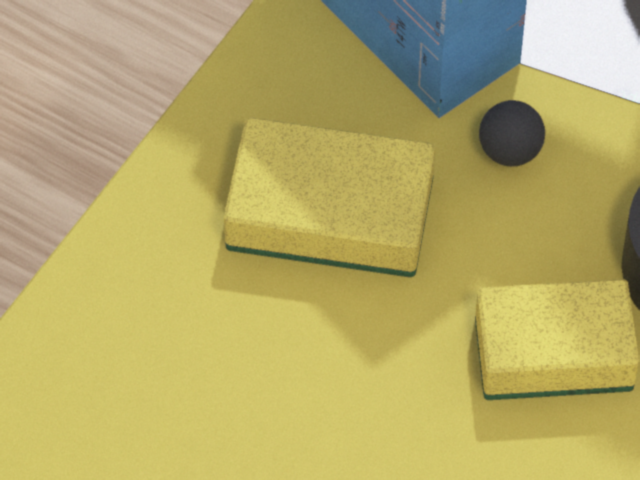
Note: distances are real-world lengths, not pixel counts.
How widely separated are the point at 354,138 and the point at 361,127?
4.8cm

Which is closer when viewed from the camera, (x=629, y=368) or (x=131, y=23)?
(x=629, y=368)

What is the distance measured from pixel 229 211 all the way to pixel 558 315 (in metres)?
0.201

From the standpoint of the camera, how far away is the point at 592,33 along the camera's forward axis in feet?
6.154

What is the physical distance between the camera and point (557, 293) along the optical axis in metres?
1.738

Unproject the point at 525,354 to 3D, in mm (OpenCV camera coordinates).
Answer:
(116, 65, 1717)

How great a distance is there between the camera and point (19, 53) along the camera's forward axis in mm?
2688

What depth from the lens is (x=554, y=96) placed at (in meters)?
1.852

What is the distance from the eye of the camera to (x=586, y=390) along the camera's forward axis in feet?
5.703

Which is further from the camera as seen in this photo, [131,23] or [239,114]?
[131,23]

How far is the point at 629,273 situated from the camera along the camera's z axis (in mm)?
1763

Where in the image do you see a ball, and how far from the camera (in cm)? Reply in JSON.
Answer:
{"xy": [512, 133], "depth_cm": 179.4}

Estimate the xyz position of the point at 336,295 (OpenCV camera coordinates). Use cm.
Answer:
(1.0, 3.3, 177.8)

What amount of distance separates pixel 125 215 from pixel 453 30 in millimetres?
225

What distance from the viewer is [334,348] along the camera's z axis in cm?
175.9

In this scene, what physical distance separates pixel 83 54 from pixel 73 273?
0.923 meters

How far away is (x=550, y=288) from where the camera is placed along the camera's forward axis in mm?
1740

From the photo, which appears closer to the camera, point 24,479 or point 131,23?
point 24,479
